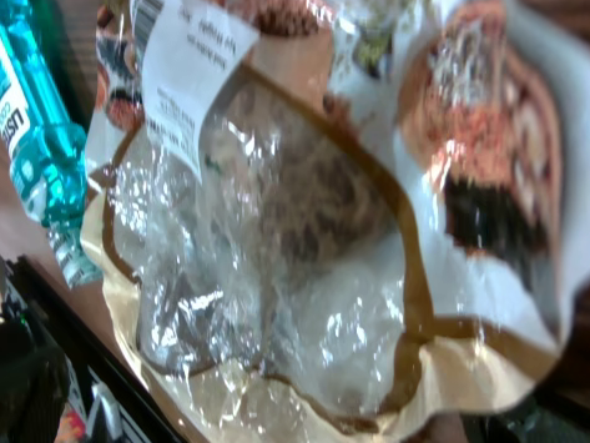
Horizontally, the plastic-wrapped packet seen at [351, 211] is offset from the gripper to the right.
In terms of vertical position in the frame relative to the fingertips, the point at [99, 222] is further up.
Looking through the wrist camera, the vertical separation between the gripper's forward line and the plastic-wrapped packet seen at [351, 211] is 40 mm up.
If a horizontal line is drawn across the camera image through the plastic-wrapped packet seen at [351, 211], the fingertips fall below it.
